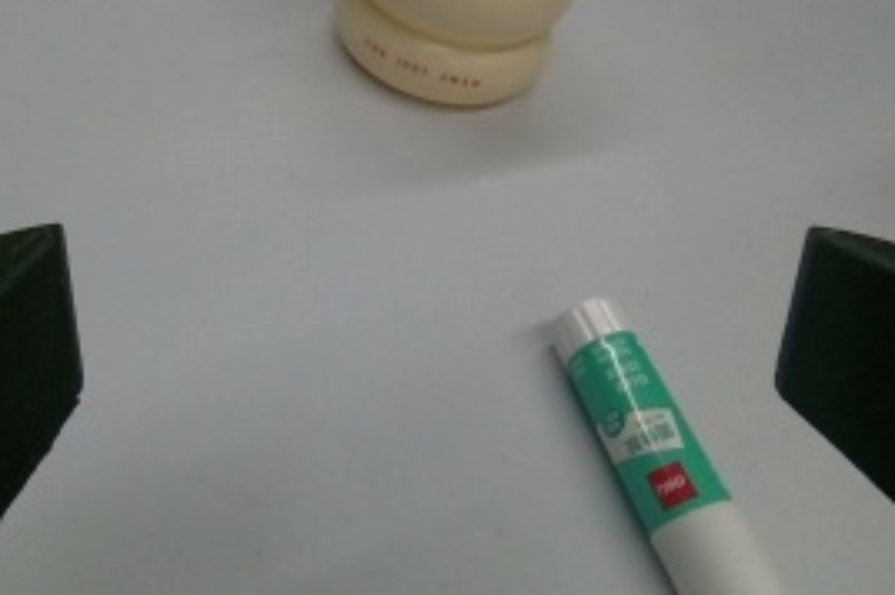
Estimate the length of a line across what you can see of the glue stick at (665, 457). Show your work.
Physical size: about 2.6 cm
Edge pixels: (620, 481), (700, 439)
Size in pixels = sqrt((700 - 620)^2 + (481 - 439)^2) = 90 px
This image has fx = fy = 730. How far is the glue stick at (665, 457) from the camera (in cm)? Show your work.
Depth = focal length * physical size / size in pixels = 730 * 2.6 / 90 = 21.1 cm
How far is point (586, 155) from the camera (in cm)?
32.6
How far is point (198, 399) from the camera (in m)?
0.214
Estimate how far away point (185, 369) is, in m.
0.219
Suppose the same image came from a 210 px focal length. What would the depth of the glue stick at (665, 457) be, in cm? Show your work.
Depth = focal length * physical size / size in pixels = 210 * 2.6 / 90 = 6.1 cm
